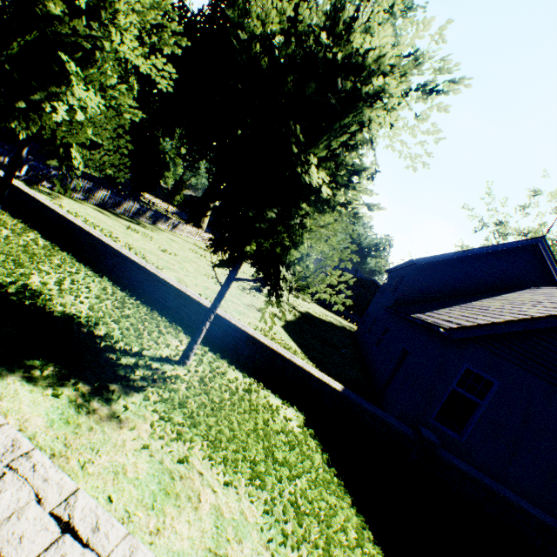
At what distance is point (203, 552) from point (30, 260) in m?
7.08

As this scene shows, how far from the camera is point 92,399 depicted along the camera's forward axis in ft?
12.5

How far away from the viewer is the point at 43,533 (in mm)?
2295

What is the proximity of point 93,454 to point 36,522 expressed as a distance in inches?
30.7

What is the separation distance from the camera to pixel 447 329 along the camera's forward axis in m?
7.88

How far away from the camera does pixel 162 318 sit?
288 inches

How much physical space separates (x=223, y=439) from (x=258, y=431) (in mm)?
845

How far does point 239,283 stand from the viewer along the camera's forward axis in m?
19.5

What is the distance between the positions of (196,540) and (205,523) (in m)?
0.21

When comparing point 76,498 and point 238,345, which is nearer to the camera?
point 76,498

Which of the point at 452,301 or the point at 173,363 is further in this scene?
the point at 452,301

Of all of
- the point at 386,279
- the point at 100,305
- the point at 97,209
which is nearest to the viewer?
the point at 100,305

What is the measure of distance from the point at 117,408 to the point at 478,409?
931cm

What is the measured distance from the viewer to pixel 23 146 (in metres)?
7.00

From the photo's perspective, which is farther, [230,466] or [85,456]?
[230,466]

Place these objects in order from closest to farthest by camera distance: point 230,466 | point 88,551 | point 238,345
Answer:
point 88,551, point 230,466, point 238,345

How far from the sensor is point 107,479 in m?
2.94

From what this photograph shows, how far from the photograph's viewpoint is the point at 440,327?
8.39 meters

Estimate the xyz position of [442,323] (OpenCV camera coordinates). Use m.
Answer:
(5.14, 1.40, 8.72)

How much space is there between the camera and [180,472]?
3471mm

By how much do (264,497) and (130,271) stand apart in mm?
6988

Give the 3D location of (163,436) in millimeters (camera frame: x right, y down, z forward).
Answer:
(-1568, 2148, 3787)

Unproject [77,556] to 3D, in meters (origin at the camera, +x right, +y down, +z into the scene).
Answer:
(-1.64, 2.27, 2.27)
